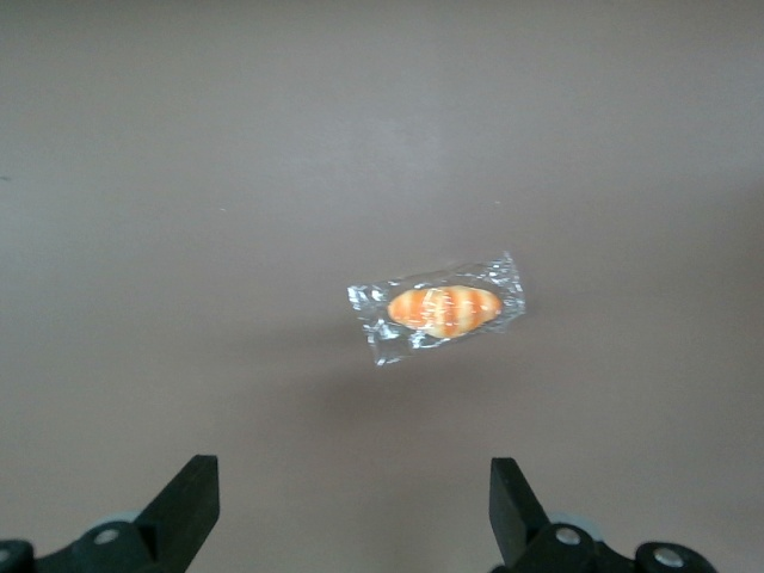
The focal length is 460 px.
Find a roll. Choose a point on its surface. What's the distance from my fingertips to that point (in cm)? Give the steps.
Where the fingertips would meet: pixel (350, 441), depth ≈ 16.3 cm
Roll: pixel (443, 308), depth ≈ 55.0 cm
Ahead = object depth - fingertip depth = 55.0 - 16.3 = 38.7 cm
Right of the fingertips ≈ 8.1 cm
Down from the fingertips ≈ -3.4 cm
Straight-line distance = √(ahead² + right² + down²) = √(38.7² + 8.1² + (-3.4)²) = 39.7 cm
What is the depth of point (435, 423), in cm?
58.4
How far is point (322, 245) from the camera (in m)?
0.558
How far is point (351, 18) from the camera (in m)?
0.520
